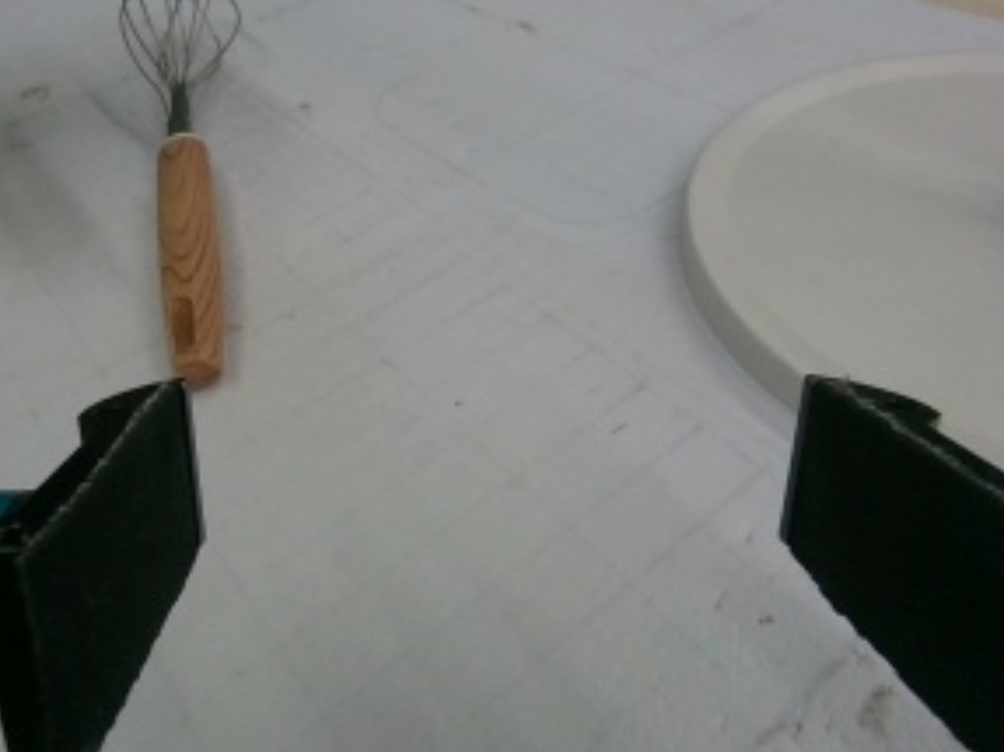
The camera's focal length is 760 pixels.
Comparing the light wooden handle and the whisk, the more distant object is the whisk.
